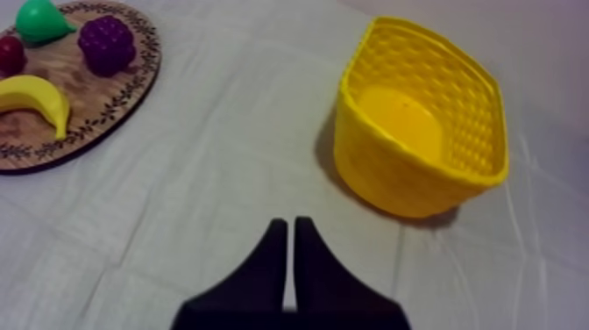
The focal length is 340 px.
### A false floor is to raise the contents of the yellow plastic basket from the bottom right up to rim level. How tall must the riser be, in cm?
9.9

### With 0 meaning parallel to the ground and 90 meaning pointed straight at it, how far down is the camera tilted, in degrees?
54

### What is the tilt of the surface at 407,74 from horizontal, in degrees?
81

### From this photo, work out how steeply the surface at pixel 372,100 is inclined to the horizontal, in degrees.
8

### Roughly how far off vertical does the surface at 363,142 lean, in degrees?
11

